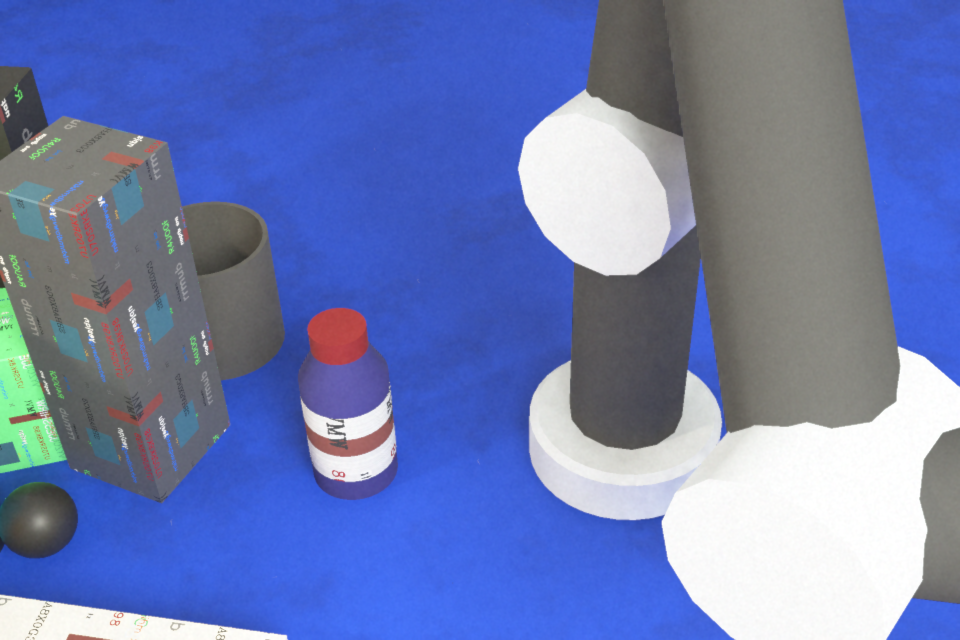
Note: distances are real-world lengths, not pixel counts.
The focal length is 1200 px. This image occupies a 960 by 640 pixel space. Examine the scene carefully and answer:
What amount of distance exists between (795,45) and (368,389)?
0.30 meters

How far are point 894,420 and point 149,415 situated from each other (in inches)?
15.32

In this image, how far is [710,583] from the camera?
0.41 metres

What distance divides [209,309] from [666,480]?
11.10 inches

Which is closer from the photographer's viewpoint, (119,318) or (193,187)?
(119,318)

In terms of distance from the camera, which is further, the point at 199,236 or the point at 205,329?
the point at 199,236

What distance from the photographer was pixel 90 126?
0.60 m

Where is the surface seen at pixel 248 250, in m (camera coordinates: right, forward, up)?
(-0.147, 0.762, 0.044)

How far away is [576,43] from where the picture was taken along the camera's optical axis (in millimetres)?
1065

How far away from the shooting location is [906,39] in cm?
105.6

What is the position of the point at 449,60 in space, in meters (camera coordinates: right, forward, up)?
(-0.027, 1.047, 0.226)

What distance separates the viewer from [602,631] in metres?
0.59

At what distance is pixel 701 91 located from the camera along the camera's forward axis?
0.41 m

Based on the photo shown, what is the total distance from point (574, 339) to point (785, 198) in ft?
0.76

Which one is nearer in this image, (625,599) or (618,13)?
(618,13)

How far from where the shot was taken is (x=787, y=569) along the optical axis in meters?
0.39

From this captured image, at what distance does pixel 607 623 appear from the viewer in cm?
59.7

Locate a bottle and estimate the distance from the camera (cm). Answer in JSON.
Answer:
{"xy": [347, 407], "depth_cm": 61.7}
